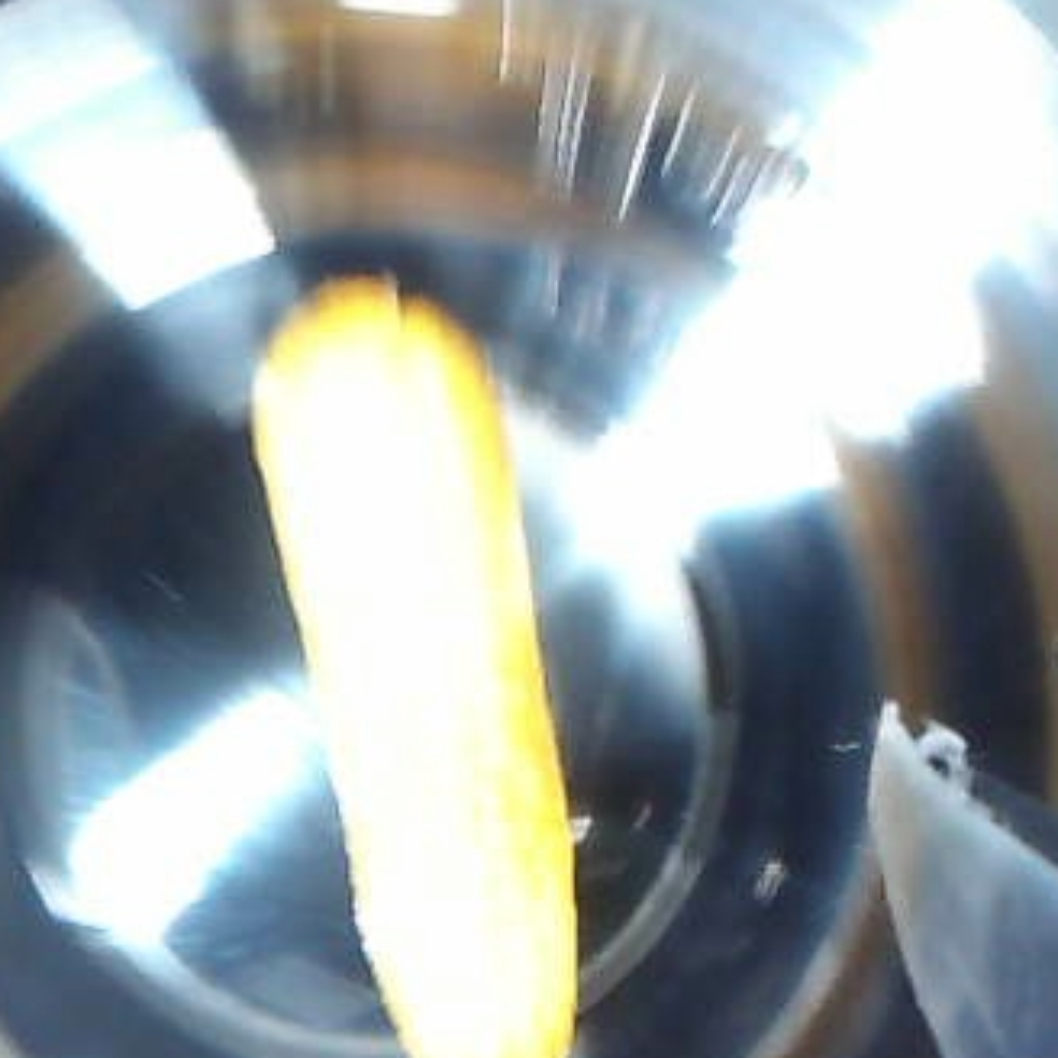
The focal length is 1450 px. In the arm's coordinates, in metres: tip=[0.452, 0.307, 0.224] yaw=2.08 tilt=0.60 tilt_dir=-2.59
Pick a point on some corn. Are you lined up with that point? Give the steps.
Corn: at (414, 698)
Spot straight below the gripper: (456, 784)
Gap right in the image ≈ -0.006 m
Gap up in the image ≈ 0.014 m
Image right, in the arm's axes = (cos(yaw), sin(yaw)) = (cos(2.08), sin(2.08)) = (-0.487, 0.873)
Image up, in the arm's axes = (-sin(yaw), cos(yaw)) = (-0.873, -0.487)
Move = gap right · image right + gap up · image up = -0.006 · (-0.487, 0.873) + 0.014 · (-0.873, -0.487) = (-0.009, -0.012) m
Target = tip + move = (0.452, 0.307) + (-0.009, -0.012) = (0.443, 0.295) m
Length of the move = √((-0.009)² + (-0.012)²) = 0.015 m
Lined up (within 0.02 m)? 0.015 < 0.02, so yes
